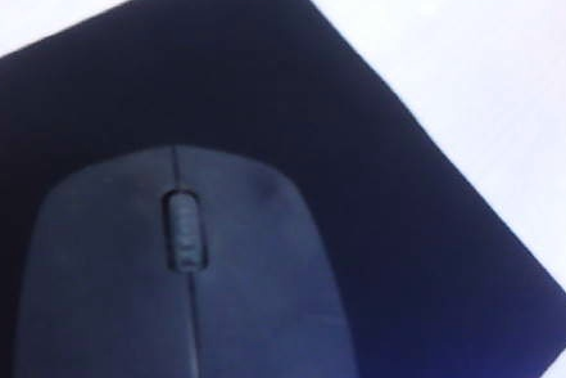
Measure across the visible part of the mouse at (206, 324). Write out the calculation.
Actual span: about 5.9 cm
Edge pixels: (17, 324), (348, 324)
Apparent span = 348 - 17 = 331 px
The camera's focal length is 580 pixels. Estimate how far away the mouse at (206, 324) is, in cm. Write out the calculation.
Distance from the camera = focal length * actual span / apparent span = 580 * 5.9 / 331 = 10.3 cm
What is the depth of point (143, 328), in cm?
9.5
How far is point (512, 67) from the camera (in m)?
0.23
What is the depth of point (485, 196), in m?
0.21
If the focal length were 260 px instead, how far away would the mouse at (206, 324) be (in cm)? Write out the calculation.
Distance from the camera = focal length * actual span / apparent span = 260 * 5.9 / 331 = 4.6 cm
